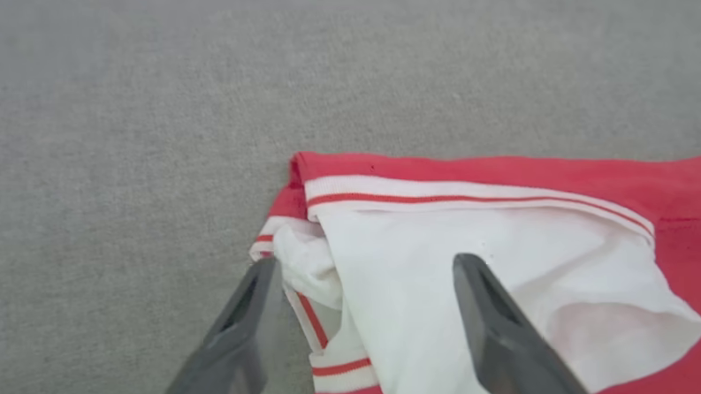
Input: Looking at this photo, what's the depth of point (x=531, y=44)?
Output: 11.5 inches
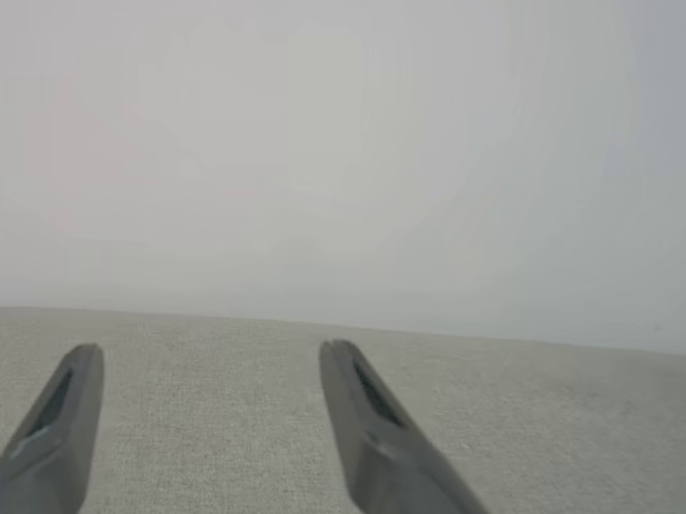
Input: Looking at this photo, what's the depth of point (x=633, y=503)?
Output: 13.5 inches
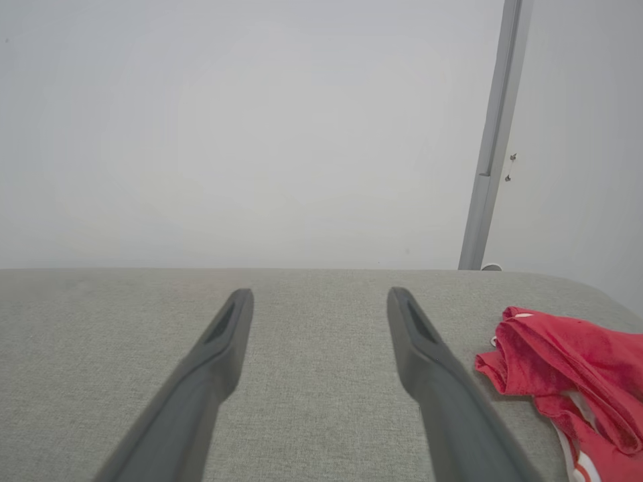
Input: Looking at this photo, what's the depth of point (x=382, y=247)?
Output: 26.0 inches
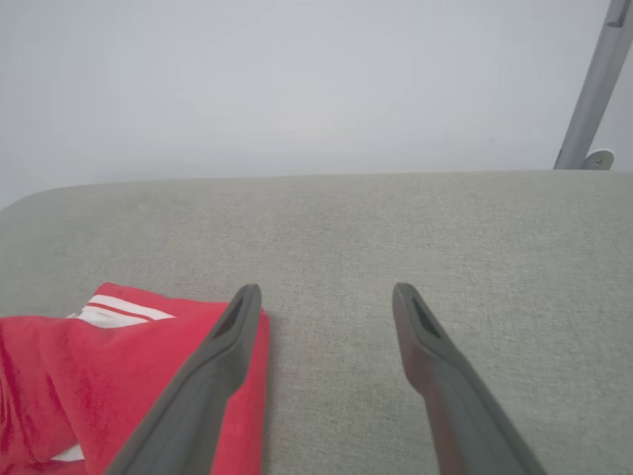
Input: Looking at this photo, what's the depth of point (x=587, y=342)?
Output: 8.8 inches
